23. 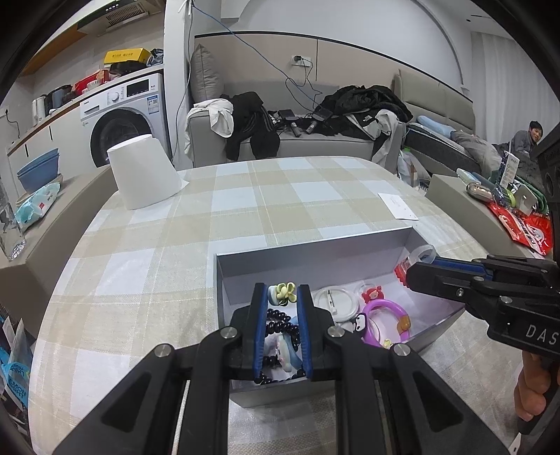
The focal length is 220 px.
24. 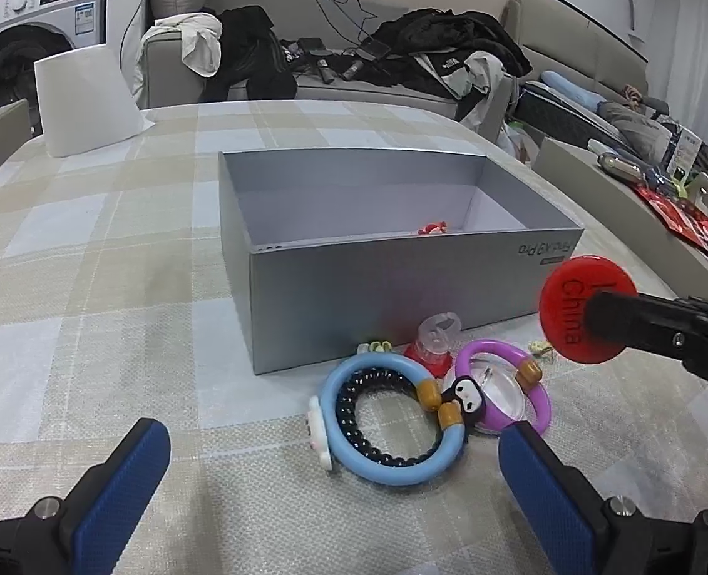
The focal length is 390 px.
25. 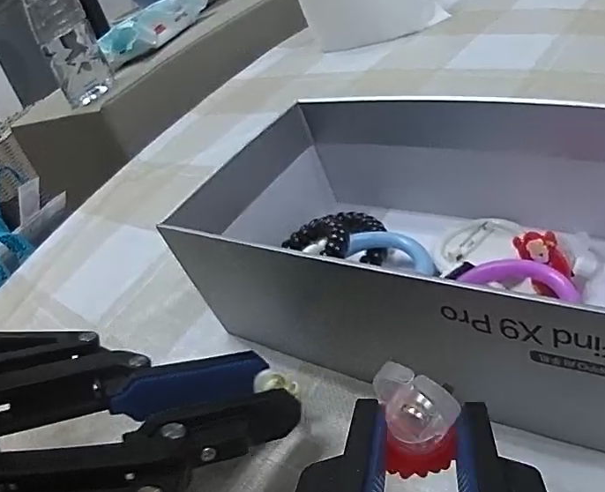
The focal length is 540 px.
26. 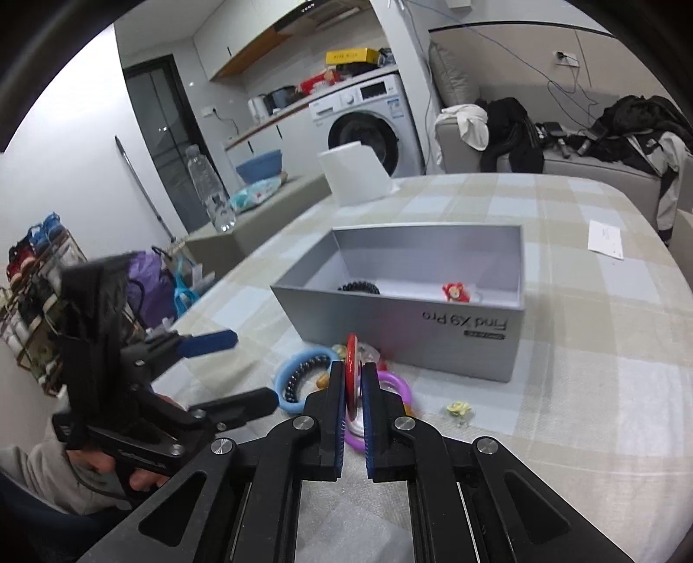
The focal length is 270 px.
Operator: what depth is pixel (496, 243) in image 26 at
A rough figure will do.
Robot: 7 inches.
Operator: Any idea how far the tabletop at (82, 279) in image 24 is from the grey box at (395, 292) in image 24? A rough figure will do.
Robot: 7 inches.
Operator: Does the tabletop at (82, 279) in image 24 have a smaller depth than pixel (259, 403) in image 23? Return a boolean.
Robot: False
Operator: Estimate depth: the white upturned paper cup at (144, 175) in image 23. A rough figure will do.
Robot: 12 inches.
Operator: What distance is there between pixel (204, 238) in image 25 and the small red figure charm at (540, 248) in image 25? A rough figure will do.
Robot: 5 inches.
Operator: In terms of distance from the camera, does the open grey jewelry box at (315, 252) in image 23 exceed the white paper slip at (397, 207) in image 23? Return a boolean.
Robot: False
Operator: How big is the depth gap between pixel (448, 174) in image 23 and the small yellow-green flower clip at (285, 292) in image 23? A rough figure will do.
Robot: 48 inches.
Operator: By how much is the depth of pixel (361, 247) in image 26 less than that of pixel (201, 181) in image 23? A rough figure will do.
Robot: 6 inches.
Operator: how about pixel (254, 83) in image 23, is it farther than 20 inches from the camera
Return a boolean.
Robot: True
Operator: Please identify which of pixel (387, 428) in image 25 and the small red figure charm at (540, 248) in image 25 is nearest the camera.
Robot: Pixel (387, 428) in image 25.
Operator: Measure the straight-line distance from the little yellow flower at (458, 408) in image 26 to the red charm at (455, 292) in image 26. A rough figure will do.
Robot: 4 inches.
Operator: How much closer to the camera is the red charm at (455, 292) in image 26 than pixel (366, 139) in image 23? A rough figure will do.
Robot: 39 inches.
